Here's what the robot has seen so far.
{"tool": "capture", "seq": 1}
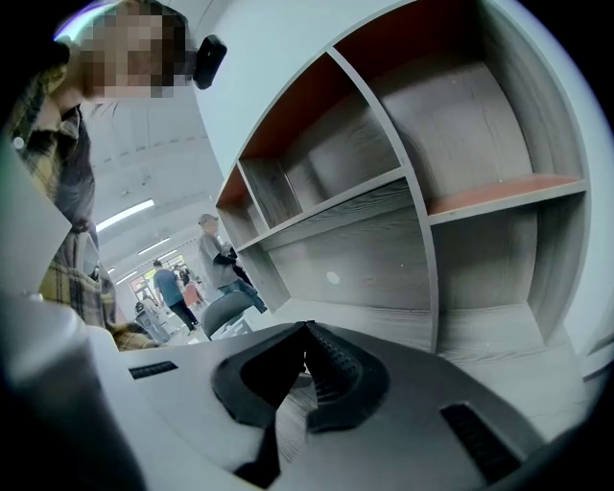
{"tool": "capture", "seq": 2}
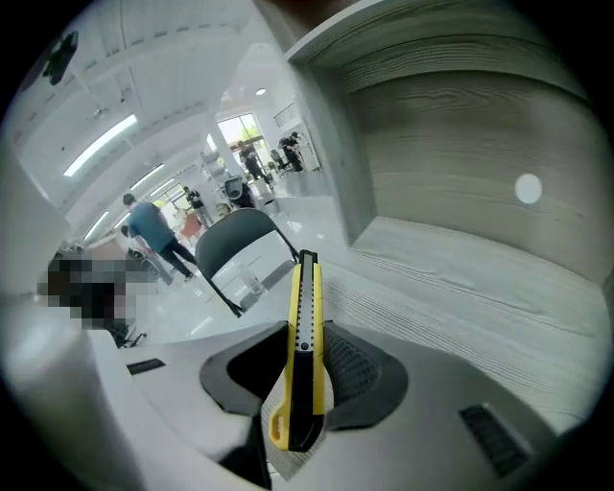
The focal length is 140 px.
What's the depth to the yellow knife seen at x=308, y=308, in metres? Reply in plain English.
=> It's 0.11 m away.
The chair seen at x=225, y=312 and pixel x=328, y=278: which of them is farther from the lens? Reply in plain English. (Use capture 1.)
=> The chair seen at x=225, y=312 is further.
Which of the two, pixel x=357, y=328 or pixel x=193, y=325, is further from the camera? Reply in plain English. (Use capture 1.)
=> The more distant is pixel x=193, y=325.
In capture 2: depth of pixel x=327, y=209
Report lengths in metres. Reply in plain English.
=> About 2.05 m from the camera.
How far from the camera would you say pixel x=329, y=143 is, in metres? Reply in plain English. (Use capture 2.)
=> About 0.20 m.
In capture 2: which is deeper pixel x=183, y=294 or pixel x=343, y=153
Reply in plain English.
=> My answer is pixel x=183, y=294.
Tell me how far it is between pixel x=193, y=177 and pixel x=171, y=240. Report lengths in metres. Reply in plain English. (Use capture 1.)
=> They're about 2.29 m apart.
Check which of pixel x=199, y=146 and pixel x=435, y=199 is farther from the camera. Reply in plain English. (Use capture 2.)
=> It would be pixel x=199, y=146.
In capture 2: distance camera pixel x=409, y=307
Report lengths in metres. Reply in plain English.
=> That's 0.15 m.
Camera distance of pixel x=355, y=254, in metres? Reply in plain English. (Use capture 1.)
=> The depth is 0.39 m.
